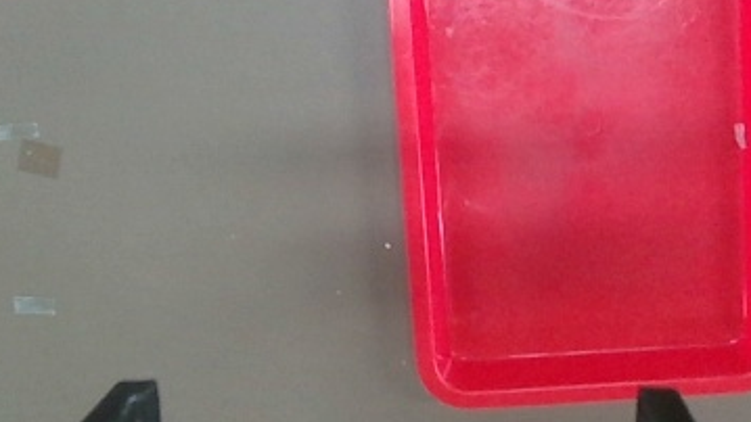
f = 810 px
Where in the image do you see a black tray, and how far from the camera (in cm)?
Can't see any black tray

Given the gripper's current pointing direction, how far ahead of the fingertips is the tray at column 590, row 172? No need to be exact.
About 41 cm

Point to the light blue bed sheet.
Can't see any light blue bed sheet

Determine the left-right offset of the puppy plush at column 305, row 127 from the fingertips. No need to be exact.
Not in the image

